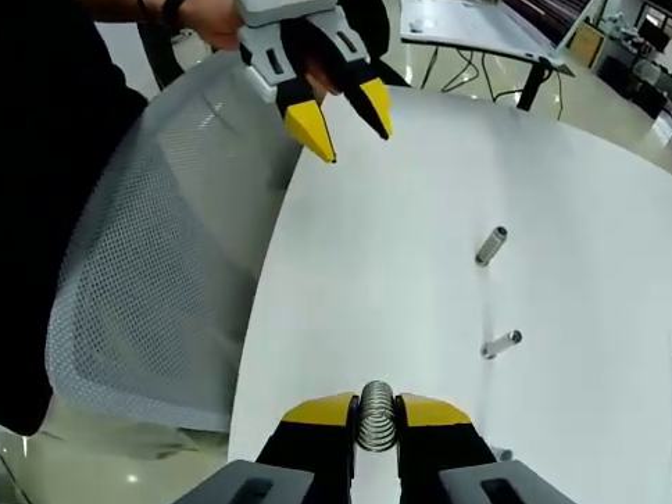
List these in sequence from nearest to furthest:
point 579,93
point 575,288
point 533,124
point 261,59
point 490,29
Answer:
1. point 261,59
2. point 575,288
3. point 490,29
4. point 533,124
5. point 579,93

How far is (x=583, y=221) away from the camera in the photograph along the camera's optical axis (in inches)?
12.06

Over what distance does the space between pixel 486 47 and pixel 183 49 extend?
3155mm

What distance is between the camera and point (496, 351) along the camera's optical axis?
21.8 centimetres

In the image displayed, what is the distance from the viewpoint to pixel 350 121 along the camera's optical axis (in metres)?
0.423

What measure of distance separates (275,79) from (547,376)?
35.4 centimetres

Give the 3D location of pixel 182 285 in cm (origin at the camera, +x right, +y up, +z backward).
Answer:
(-15.0, -3.0, -25.7)

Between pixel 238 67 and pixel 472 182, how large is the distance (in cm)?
34.7

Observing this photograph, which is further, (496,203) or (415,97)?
(415,97)

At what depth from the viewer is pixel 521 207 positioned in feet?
1.057

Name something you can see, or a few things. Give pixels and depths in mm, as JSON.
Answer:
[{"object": "spring", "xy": [376, 417], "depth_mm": 103}]

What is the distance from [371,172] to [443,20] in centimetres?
33.2

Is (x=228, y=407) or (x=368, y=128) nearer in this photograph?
(x=228, y=407)

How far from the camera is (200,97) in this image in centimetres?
28.1

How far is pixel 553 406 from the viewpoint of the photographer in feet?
0.656

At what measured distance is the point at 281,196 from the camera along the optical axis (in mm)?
402

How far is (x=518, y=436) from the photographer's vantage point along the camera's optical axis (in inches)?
7.57

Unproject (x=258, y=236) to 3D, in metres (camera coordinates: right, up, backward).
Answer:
(-0.098, 0.020, -0.366)
